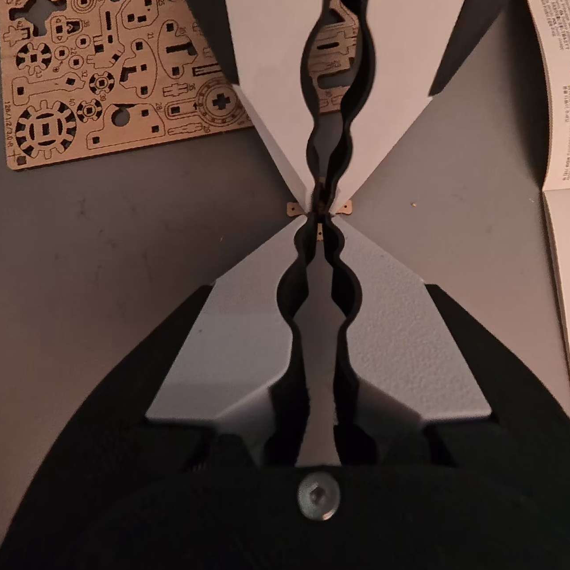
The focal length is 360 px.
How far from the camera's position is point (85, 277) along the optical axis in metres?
0.178

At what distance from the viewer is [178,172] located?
0.172m

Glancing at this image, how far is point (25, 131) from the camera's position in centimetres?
18.2

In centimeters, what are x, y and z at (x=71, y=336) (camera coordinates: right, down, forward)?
(-9.5, 2.2, 17.8)

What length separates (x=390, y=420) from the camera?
68mm

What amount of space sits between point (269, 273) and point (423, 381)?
49 millimetres

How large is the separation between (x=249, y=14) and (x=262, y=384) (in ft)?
0.294

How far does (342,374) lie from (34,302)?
16.5 cm

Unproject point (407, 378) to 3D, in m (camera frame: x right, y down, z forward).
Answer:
(0.025, 0.018, 0.071)

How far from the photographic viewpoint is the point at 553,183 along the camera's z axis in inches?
5.52

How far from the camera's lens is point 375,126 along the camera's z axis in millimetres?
109

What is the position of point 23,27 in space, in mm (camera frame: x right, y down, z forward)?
(-130, -131, 183)

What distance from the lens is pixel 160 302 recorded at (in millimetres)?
172

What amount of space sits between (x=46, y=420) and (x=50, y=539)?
143 mm

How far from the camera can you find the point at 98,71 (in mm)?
177

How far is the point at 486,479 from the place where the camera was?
0.182 feet
